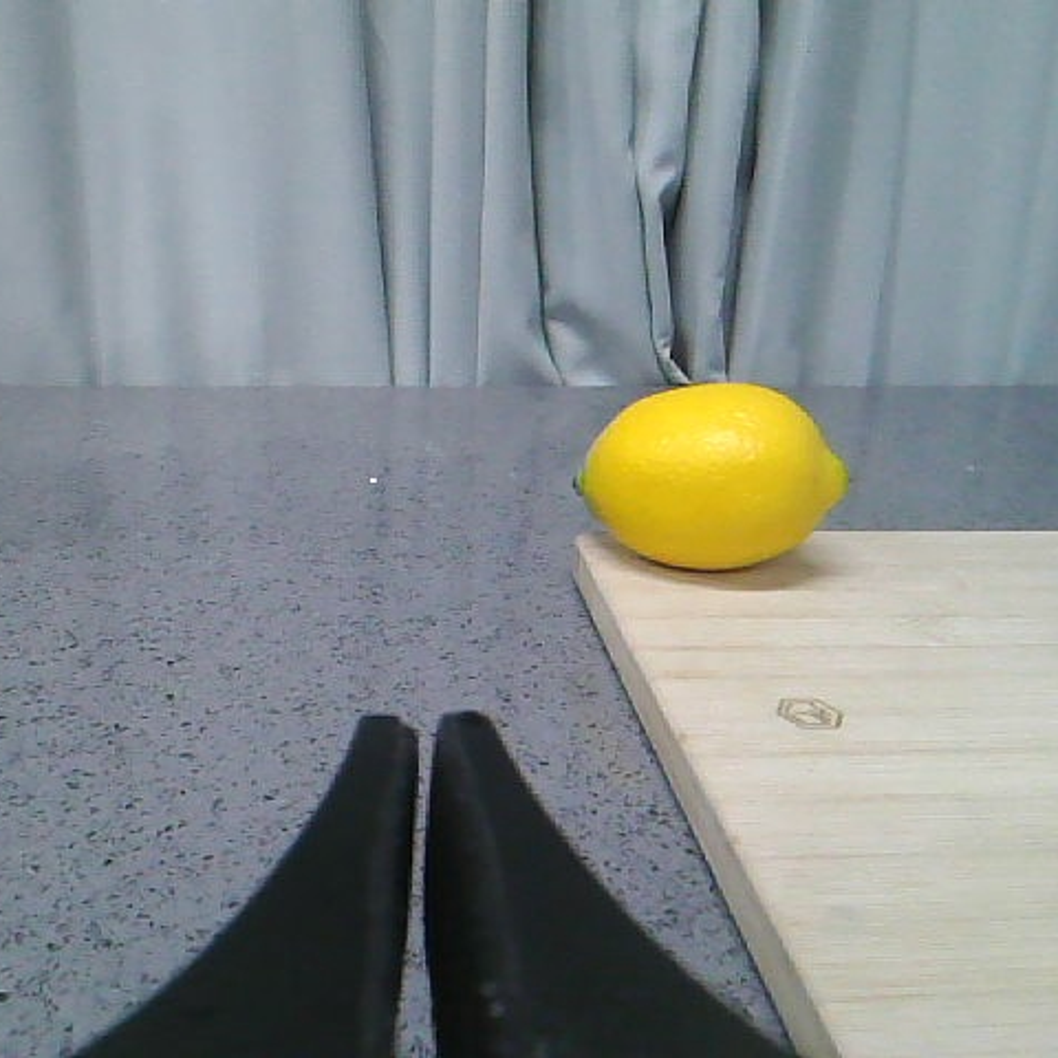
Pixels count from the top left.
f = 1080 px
the lemon width (real):
2.9 in
